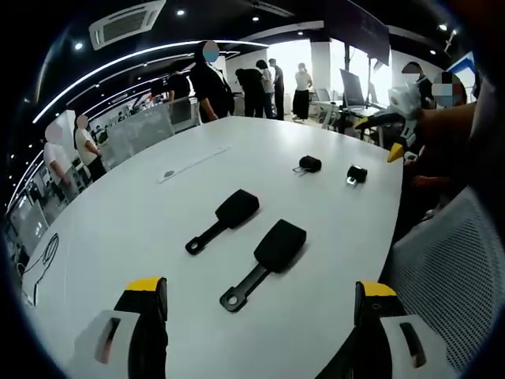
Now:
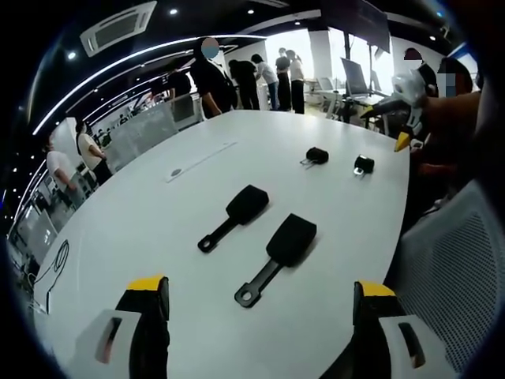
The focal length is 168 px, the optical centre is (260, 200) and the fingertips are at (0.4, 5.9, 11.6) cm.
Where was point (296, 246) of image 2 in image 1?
[284, 251]
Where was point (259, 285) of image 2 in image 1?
[246, 289]
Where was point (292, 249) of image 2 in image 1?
[280, 255]
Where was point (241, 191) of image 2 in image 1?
[232, 195]
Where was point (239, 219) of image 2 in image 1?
[228, 223]
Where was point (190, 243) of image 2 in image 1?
[178, 245]
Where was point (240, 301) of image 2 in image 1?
[225, 305]
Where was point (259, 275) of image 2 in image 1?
[246, 280]
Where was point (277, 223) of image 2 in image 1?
[266, 228]
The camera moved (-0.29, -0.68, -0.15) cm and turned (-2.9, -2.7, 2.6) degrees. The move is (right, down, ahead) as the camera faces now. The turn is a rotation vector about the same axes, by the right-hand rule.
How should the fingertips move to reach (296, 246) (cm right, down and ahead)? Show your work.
Match in image 1: (284, 251)
Lens distortion: small
Corrected for the turn = (284, 251) rotated by (2.9, 2.7, -2.6) degrees = (294, 241)
Parallax in y = 241 − 246 = -5 px, too small to triangulate
Depth by eye ≈ 21.8 cm
Right of the camera ≈ 4.9 cm
Down from the camera ≈ 6.1 cm
From the fingertips = (right, down, depth) − fingertips = (4.9, 6.1, 21.8) − (0.4, 5.9, 11.6) = (4.5, 0.2, 10.2) cm
Is that point where the fingertips would close? no
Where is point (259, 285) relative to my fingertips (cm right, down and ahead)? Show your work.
Match in image 1: (246, 289)
Lens distortion: small
Corrected for the turn = (246, 289) rotated by (2.9, 2.7, -2.6) degrees = (258, 279)
Parallax in y = 279 − 285 = -6 px, too small to triangulate
Depth by eye ≈ 20.8 cm
Right of the camera ≈ 0.0 cm
Down from the camera ≈ 11.5 cm
From the fingertips = (right, down, depth) − fingertips = (0.0, 11.5, 20.8) − (0.4, 5.9, 11.6) = (-0.4, 5.6, 9.2) cm
Is that point where the fingertips would close? no
